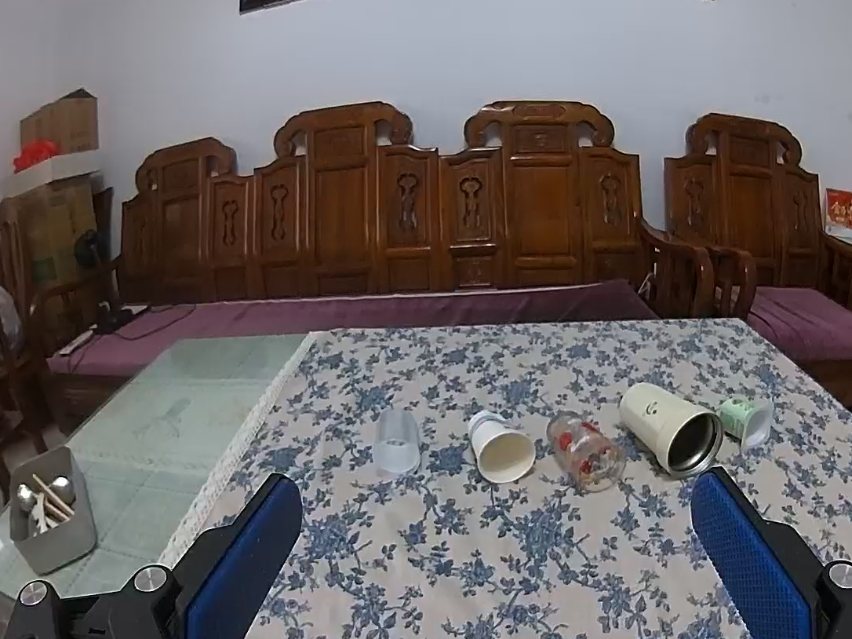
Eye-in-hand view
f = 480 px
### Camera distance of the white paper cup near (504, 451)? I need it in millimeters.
Estimated at 565 mm.

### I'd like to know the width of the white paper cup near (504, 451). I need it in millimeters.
88 mm or so.

